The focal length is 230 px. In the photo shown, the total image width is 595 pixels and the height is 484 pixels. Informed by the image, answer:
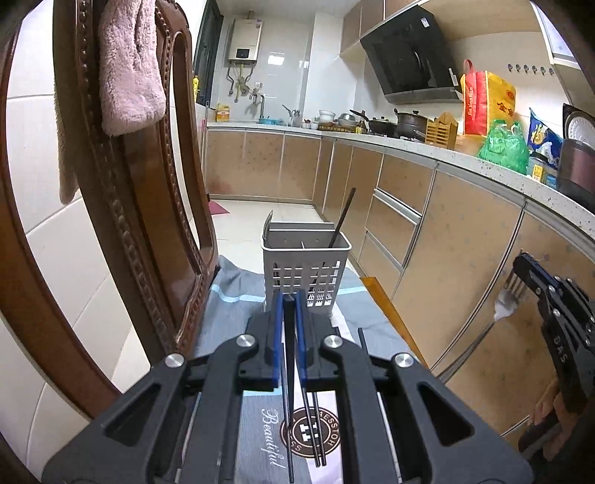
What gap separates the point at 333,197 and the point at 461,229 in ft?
4.178

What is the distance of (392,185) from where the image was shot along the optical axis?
98.8cm

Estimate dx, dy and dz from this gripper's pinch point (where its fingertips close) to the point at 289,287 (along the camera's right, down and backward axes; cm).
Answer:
(0.3, 4.4, -25.2)

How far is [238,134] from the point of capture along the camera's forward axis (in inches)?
79.19

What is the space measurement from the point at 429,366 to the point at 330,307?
61.5 centimetres

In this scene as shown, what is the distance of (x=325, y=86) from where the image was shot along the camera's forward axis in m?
2.036

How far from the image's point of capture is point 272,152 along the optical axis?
2.136 metres

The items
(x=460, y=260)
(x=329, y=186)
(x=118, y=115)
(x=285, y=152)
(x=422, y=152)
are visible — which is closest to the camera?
(x=118, y=115)

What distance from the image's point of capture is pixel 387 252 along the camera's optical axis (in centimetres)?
102.7

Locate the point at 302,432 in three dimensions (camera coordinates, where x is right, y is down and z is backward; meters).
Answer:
(0.019, 0.250, -0.220)

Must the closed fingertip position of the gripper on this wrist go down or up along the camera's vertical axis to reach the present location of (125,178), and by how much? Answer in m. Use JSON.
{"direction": "up", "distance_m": 0.092}

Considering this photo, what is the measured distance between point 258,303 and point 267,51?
2822mm

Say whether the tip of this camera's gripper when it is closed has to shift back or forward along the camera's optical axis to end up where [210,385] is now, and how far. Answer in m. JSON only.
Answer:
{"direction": "back", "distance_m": 0.079}

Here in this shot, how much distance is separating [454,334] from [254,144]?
215.3 centimetres

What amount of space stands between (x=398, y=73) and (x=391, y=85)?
184 millimetres

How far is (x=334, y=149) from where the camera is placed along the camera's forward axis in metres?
1.789

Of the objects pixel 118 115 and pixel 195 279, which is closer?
pixel 118 115

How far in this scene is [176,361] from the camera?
0.060m

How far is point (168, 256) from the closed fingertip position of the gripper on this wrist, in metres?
0.189

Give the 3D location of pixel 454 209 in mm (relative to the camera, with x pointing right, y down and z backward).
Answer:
(558, -106, -617)

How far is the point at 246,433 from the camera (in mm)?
212

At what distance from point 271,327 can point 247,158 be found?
2.257 meters

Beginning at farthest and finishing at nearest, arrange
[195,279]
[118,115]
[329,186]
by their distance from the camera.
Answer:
[329,186] → [195,279] → [118,115]

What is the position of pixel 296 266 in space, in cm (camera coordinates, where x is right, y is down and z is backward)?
(1.2, 4.1, -36.2)

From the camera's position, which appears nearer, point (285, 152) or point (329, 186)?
point (329, 186)

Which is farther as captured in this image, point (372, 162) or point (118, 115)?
point (372, 162)

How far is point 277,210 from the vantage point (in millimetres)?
2193
